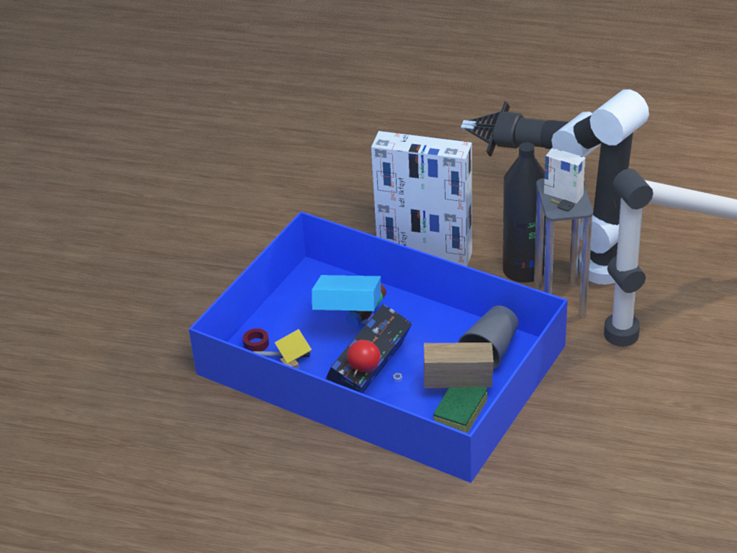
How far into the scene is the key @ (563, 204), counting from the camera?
2.89 m
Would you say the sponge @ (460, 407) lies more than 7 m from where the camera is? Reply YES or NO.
NO
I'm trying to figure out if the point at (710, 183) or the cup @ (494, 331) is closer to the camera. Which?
the cup @ (494, 331)
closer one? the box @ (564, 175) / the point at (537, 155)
the box @ (564, 175)
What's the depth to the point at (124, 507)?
2.73 m
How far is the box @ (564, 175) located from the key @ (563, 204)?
0.06 m
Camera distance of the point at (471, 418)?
2.81 m
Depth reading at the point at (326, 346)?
3.01 m
